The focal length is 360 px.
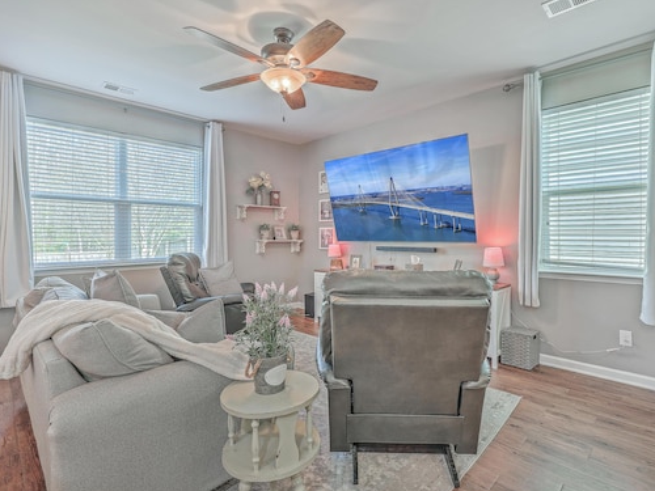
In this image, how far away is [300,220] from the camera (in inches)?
233

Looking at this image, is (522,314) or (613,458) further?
(522,314)

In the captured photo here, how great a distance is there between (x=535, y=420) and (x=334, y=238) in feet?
11.5

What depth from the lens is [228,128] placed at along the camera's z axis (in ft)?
16.6

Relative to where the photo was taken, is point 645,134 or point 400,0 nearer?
point 400,0

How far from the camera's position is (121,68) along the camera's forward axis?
10.9ft

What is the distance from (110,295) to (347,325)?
182 cm

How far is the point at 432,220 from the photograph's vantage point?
13.2 feet

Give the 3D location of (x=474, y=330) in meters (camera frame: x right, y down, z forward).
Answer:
(0.67, 0.39, 1.63)

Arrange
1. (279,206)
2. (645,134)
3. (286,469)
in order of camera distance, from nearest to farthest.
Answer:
1. (286,469)
2. (645,134)
3. (279,206)

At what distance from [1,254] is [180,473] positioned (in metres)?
3.09

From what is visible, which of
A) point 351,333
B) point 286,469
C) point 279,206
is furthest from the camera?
point 279,206

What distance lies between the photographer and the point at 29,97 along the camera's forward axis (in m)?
3.65

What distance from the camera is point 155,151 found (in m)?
4.48

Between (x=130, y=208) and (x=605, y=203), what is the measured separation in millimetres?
4836

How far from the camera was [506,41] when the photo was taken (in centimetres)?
273

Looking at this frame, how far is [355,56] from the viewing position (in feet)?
9.75

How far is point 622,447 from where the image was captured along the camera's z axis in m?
2.01

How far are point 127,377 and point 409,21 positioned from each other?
268cm

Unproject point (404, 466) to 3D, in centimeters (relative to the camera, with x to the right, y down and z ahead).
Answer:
(40, 115, 189)

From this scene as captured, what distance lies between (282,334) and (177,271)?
271cm

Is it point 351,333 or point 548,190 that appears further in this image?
point 548,190

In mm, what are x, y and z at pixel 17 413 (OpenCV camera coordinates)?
(-2117, 1148, 2593)
